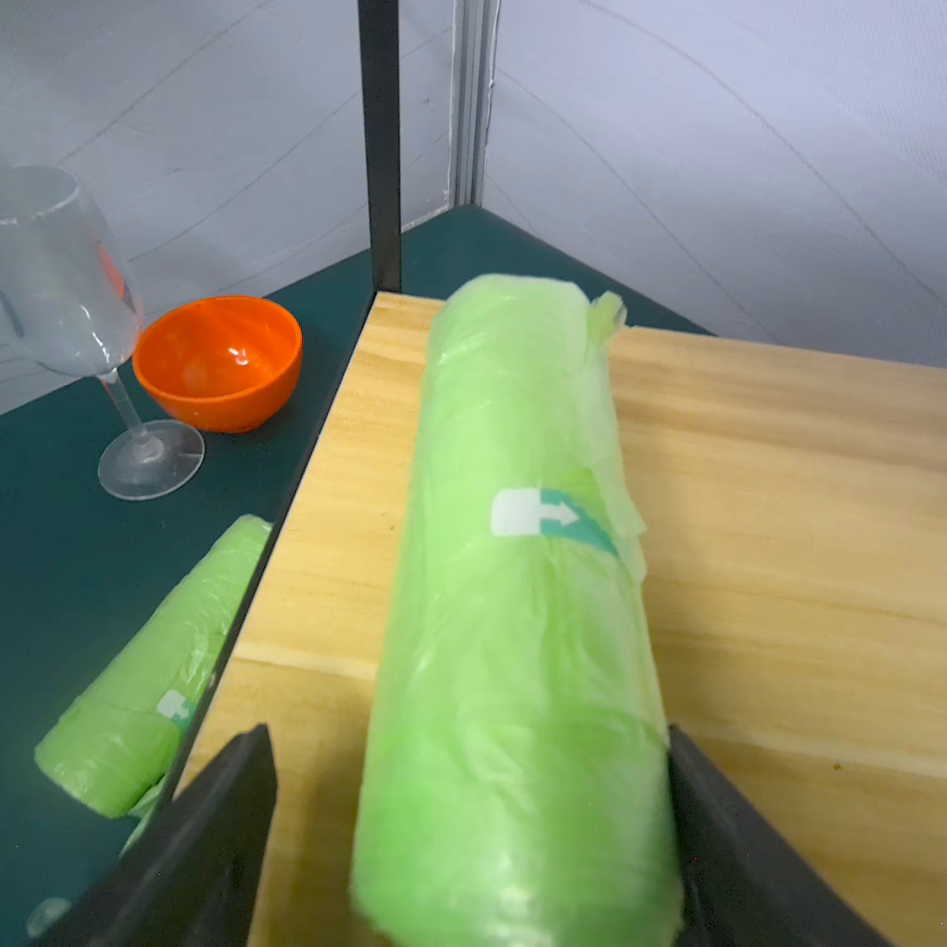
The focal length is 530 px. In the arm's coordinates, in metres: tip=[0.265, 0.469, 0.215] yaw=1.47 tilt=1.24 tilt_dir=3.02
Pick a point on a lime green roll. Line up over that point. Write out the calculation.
Lime green roll: at (513, 592)
Where the gripper would land: (449, 766)
Gap right in the image ≈ 0.009 m
Gap up in the image ≈ 0.015 m
Image right, in the arm's axes = (cos(yaw), sin(yaw)) = (cos(1.47), sin(1.47)) = (0.101, 0.995)
Image up, in the arm's axes = (-sin(yaw), cos(yaw)) = (-0.995, 0.101)
Move = gap right × image right + gap up × image up = 0.009 × (0.101, 0.995) + 0.015 × (-0.995, 0.101) = (-0.014, 0.010) m
Goal = tip + move = (0.265, 0.469) + (-0.014, 0.010) = (0.251, 0.479) m
Length of the move = √((-0.014)² + 0.010²) = 0.017 m
Lined up before the move (within 0.02 m)? 0.017 < 0.02, so yes
